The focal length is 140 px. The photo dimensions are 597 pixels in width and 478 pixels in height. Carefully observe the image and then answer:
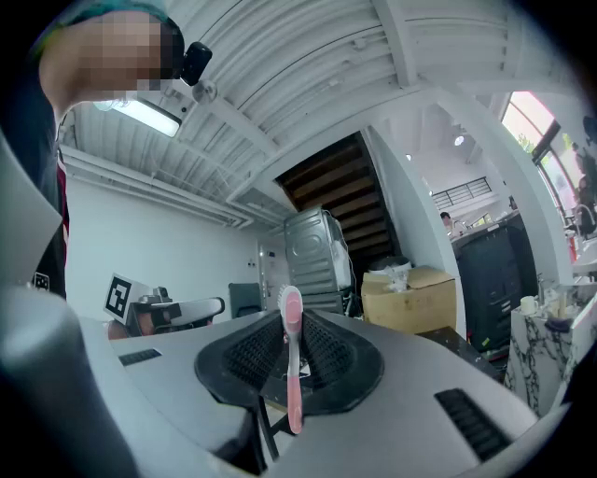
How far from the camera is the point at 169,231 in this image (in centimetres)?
167.4

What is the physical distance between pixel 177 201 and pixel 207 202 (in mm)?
533

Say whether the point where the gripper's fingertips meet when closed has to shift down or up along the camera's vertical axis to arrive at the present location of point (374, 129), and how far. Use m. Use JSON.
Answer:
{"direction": "up", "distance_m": 1.170}

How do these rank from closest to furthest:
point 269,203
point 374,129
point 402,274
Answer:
point 402,274 → point 374,129 → point 269,203

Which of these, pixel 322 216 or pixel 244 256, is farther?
pixel 244 256

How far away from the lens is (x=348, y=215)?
87.50 inches

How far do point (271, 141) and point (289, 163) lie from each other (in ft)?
1.128

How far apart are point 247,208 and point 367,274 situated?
1.975 m

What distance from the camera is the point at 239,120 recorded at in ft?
3.564

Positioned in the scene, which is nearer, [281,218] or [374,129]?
[374,129]

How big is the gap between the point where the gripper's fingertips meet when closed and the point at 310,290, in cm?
122.1

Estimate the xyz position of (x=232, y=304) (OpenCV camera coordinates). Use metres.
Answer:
(-1.018, 1.044, 1.969)

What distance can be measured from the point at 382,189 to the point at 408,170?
1.129 m

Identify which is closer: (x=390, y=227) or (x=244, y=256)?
(x=390, y=227)

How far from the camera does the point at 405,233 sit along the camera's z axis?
64.08 inches

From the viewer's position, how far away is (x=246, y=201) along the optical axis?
2380 millimetres

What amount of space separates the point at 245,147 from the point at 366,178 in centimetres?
162.9

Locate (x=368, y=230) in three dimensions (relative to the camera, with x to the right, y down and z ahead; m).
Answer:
(1.202, -0.132, 2.247)

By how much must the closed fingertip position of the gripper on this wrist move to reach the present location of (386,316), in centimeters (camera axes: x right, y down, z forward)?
(51.2, 39.8, 56.0)

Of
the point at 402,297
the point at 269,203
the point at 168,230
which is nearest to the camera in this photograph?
the point at 402,297

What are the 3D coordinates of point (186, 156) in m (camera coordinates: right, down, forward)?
(-1.430, -1.043, 1.374)

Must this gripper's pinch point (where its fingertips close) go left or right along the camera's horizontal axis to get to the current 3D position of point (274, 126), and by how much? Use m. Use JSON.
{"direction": "left", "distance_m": 0.253}

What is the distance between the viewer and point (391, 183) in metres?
1.482

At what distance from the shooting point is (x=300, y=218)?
1.448 m

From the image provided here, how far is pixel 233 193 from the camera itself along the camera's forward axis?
1854 millimetres

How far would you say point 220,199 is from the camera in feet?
7.283

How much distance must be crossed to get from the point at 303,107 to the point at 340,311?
6.491 feet
